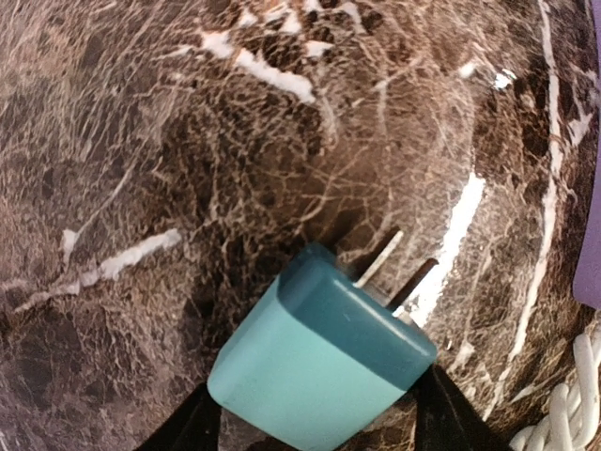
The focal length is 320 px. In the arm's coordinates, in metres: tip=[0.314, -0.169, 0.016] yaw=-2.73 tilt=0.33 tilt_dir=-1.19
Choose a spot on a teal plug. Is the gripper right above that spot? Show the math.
Teal plug: pixel (320, 359)
Spot straight below the gripper: (300, 397)
Offset right in the image ≈ 0.004 m
Offset up in the image ≈ 0.027 m
Image right, in the arm's axes = (cos(yaw), sin(yaw)) = (cos(-2.73), sin(-2.73)) = (-0.916, -0.400)
Image up, in the arm's axes = (-sin(yaw), cos(yaw)) = (0.400, -0.916)
Move = offset right × image right + offset up × image up = 0.004 × (-0.916, -0.400) + 0.027 × (0.400, -0.916) = (0.007, -0.026) m
New position = tip + move = (0.314, -0.169) + (0.007, -0.026) = (0.321, -0.195) m
Distance to move = √(0.007² + (-0.026)²) = 0.027 m
Lined up (within 0.02 m)? 0.027 ≥ 0.02, so no
